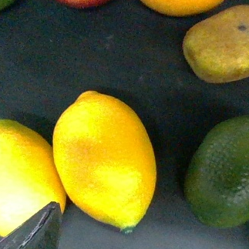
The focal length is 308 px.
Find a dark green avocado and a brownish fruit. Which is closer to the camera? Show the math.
Dark green avocado: pixel (232, 170), depth ≈ 19.1 cm
Brownish fruit: pixel (230, 43), depth ≈ 22.0 cm
Depths: 19.1 < 22.0
Answer: dark green avocado
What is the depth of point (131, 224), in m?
0.194
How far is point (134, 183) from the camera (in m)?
0.192
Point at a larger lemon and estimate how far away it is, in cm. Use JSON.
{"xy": [103, 159], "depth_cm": 18.9}
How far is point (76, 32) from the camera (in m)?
0.269
